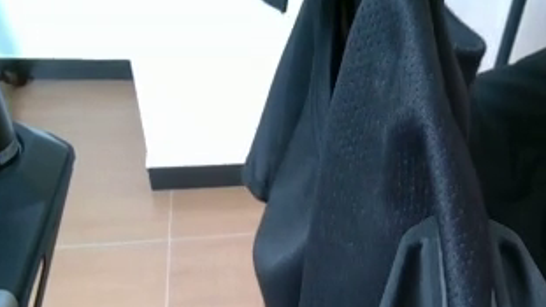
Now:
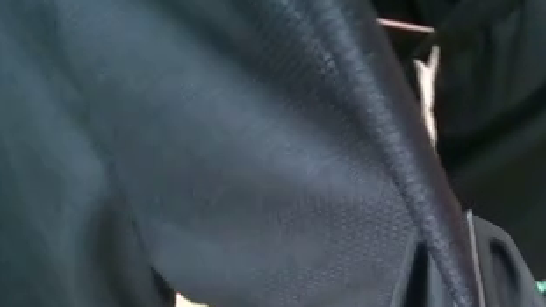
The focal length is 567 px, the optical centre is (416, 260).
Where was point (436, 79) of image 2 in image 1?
out of view
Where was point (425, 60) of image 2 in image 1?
out of view
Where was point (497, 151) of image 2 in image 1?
out of view
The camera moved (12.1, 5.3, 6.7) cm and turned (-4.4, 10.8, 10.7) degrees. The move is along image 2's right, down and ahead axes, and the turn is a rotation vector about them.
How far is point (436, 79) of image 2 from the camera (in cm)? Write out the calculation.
Match in image 1: out of view, so can't triangulate
Depth ≈ 48.3 cm
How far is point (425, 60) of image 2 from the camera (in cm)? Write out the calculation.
Match in image 1: out of view, so can't triangulate
Depth ≈ 46.9 cm
